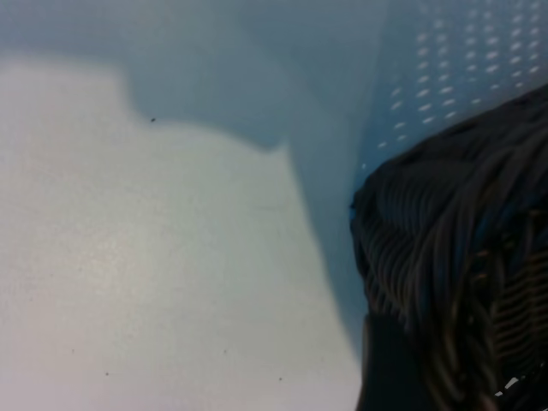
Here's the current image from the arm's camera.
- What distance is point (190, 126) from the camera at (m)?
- 0.160 metres, roughly.
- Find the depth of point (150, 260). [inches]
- Around 6.8 inches.
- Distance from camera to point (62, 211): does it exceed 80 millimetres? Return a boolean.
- true
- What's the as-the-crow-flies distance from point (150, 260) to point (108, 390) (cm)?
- Around 6.1 centimetres, point to point.
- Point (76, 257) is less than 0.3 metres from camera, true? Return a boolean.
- true
